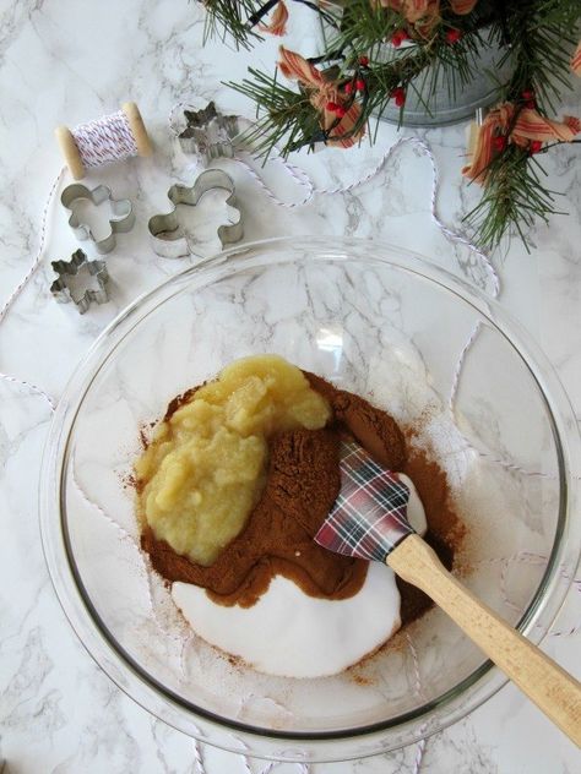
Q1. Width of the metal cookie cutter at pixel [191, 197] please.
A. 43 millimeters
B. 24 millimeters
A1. A

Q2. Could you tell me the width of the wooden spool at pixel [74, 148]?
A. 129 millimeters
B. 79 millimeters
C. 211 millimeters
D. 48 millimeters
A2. D

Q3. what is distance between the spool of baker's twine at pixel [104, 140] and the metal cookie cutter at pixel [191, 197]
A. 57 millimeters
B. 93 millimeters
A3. A

